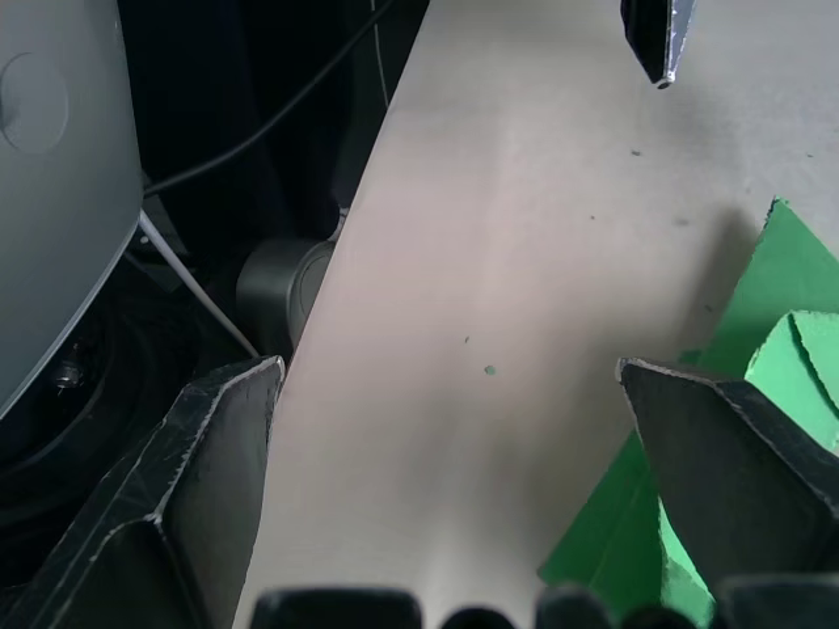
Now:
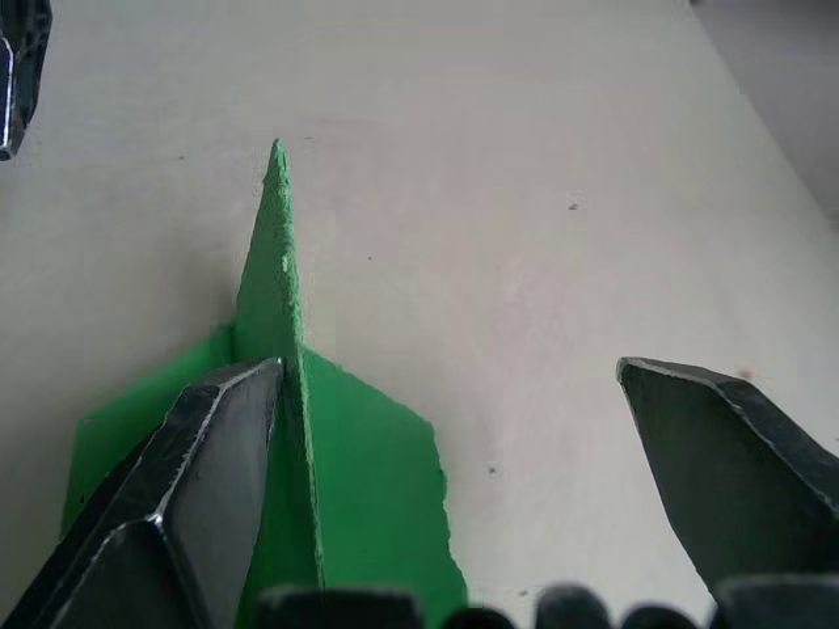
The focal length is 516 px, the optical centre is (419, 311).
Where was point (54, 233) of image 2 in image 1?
[700, 219]
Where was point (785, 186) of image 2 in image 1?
out of view
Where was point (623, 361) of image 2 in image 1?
on the gripper
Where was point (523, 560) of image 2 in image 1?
out of view
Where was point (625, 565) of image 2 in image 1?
out of view
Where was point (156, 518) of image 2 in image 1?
on the gripper
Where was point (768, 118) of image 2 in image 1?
out of view
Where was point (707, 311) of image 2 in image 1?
out of view
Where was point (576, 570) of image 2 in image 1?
out of view
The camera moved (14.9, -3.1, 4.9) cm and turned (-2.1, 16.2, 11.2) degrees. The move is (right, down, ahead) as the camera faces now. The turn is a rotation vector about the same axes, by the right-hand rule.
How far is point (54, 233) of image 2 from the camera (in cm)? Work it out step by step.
In image 1: (700, 219)
Lens distortion: small
Without the rotation = (700, 219) rotated by (2.1, -16.2, -11.2) degrees = (512, 174)
Parallax in x = 512 - 54 = 458 px
Pixels from centre = 512 - 419 = 93 px
Depth = (focal length * move right - pixels from centre * move ahead) / parallax = (516 * 14.9 - 93 * 4.9) / 458 = (7688.4 - 455.7) / 458 = 7232.7 / 458 = 15.8 cm
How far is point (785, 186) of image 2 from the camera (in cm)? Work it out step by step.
In image 1: out of view, so can't triangulate
Estimated depth: about 19.3 cm
